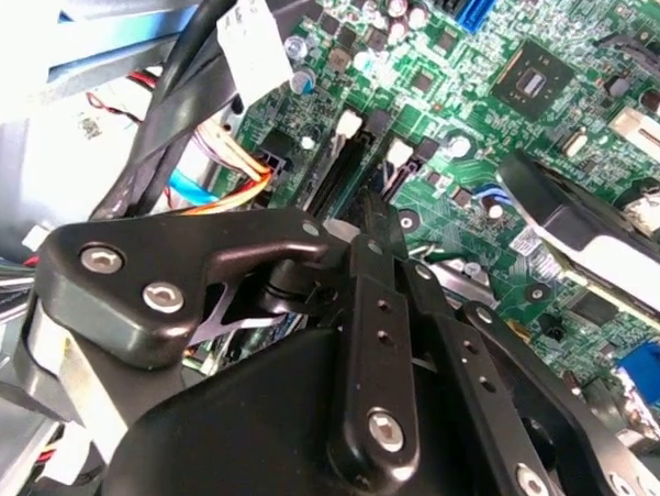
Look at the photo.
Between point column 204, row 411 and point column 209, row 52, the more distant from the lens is point column 209, row 52.
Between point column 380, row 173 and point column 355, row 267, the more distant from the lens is point column 380, row 173.
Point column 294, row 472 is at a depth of 2.4 inches.
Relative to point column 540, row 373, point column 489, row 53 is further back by 1.8 inches.
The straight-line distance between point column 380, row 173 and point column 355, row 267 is 2.8 inches.
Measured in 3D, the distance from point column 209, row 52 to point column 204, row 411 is 3.1 inches.
